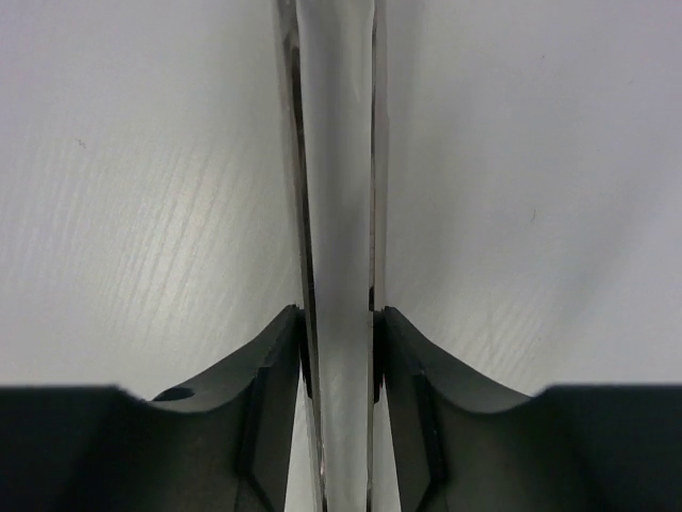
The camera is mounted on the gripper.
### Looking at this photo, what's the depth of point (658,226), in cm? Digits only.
14.4

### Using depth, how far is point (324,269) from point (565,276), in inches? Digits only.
3.4

